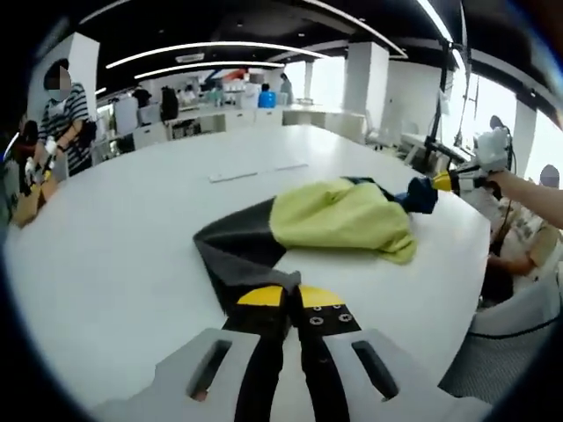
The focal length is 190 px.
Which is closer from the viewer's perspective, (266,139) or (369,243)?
(369,243)

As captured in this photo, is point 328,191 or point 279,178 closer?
point 328,191

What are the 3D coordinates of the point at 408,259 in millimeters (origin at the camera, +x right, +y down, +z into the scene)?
(203, 89, 263)

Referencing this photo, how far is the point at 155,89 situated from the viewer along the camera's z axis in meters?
3.779

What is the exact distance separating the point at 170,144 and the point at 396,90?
186.21 inches

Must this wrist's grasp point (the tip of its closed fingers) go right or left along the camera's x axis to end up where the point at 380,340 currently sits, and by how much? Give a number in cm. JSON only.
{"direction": "right", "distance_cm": 3.8}

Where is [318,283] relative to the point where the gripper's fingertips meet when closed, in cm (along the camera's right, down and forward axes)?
(4.2, 5.1, 10.8)

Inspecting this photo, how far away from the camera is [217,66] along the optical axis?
4.442m

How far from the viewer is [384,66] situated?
293.1 cm

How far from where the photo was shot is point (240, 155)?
1.971 ft

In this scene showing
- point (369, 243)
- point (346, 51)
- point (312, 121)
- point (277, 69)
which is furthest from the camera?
point (277, 69)

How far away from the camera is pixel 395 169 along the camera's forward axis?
0.612 meters

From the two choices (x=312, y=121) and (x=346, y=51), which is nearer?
(x=312, y=121)

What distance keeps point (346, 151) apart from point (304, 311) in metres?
0.733

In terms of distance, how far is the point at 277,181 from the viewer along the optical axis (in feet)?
1.501

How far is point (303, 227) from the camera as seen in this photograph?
11.79 inches

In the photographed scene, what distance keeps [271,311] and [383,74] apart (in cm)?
477.2

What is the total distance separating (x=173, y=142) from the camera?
0.764 metres

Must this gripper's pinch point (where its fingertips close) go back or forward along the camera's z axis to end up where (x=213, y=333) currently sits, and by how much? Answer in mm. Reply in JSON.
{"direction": "back", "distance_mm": 66}

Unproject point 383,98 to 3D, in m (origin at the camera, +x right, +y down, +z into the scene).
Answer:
(2.210, -2.544, 3.417)

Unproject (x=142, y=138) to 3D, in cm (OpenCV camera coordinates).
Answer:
(-174.4, -82.3, 159.5)

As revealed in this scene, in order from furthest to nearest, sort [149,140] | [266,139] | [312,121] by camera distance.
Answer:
[312,121]
[149,140]
[266,139]

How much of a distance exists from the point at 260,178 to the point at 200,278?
303 mm

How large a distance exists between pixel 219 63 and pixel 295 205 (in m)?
6.584

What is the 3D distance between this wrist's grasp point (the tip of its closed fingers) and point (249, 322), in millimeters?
56

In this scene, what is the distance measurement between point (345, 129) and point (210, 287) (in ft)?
11.143

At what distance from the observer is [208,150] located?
642 millimetres
